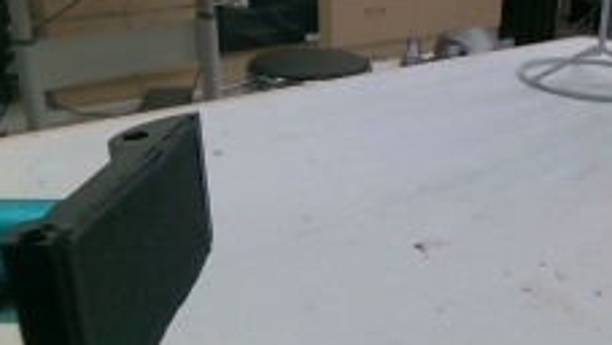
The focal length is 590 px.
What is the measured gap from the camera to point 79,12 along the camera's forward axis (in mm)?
2279

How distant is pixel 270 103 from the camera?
1.473 feet

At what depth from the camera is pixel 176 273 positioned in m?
0.086

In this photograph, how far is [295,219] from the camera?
0.937 feet

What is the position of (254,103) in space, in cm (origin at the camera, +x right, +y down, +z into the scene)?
(-3.7, -5.2, 45.0)

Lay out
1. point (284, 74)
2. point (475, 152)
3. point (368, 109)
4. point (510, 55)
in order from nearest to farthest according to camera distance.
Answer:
point (475, 152)
point (368, 109)
point (510, 55)
point (284, 74)

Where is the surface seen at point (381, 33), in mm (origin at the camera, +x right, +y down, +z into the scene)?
(419, -768, 3169)

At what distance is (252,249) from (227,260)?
0.46 inches

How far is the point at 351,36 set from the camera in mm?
3100

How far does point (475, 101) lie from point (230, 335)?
0.303 metres

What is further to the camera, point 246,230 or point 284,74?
point 284,74

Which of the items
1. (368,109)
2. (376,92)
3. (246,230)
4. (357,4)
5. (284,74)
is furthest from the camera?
(357,4)

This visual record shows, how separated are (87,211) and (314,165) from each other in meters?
0.276

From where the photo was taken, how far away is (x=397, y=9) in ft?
10.360

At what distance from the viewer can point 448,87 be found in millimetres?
478

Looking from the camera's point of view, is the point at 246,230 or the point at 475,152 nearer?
the point at 246,230

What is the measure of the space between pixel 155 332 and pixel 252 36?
290.9 cm

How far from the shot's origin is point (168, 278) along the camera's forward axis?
8.4 cm

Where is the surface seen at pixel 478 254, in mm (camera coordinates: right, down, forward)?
(74, 35, 248)

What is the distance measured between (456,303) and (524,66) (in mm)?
373

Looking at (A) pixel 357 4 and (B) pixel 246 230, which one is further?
(A) pixel 357 4

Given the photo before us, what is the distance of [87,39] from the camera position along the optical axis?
1.874m

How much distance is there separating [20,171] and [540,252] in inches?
11.06
